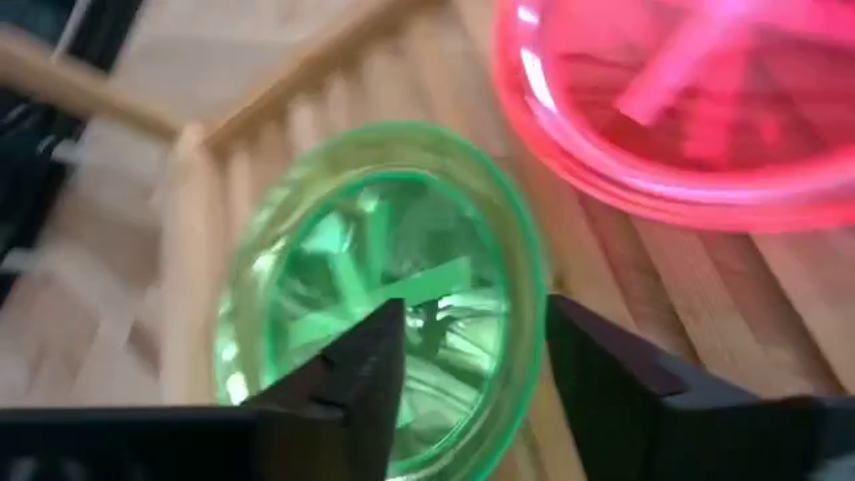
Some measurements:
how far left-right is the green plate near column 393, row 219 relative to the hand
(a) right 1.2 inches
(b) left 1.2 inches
(b) left 1.2 inches
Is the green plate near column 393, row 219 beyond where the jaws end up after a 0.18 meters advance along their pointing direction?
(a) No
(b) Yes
(a) No
